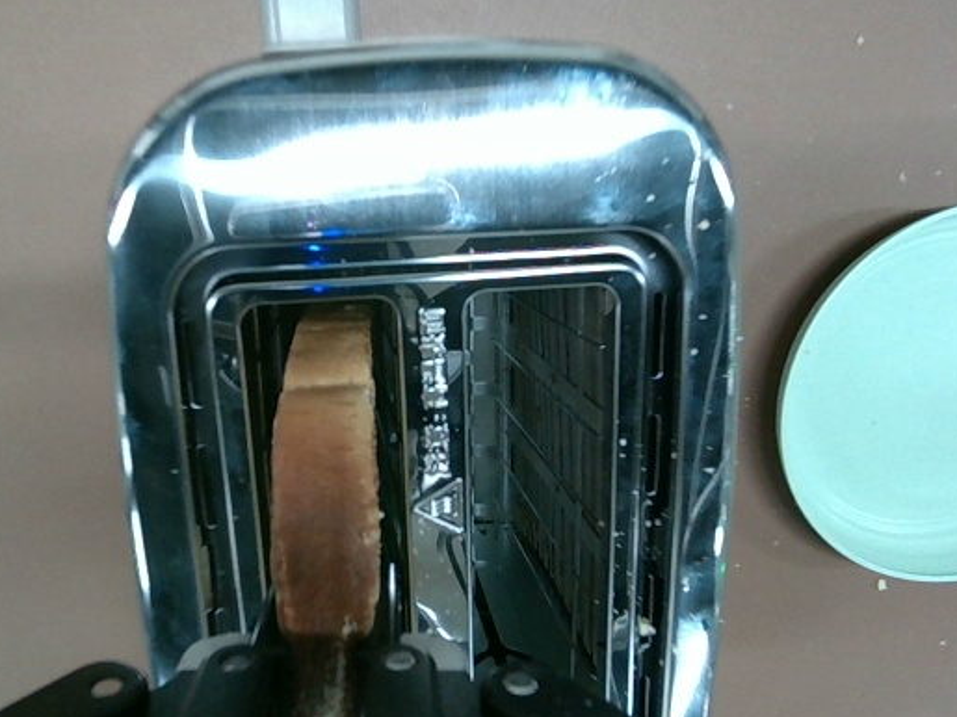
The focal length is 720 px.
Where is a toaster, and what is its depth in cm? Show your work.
Position in the image: (519, 203)
Opposite edges: (119, 389), (732, 398)
Size in pixels = √((732 − 119)² + (398 − 389)²) = 613 px
True size ≈ 14.6 cm
Distance = focal length × true size ÷ size in pixels = 720 × 14.6 ÷ 613 = 17.1 cm
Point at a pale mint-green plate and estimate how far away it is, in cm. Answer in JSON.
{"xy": [876, 385], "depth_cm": 36.8}
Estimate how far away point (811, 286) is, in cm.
36.2
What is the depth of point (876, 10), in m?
0.334
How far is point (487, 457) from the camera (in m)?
0.311
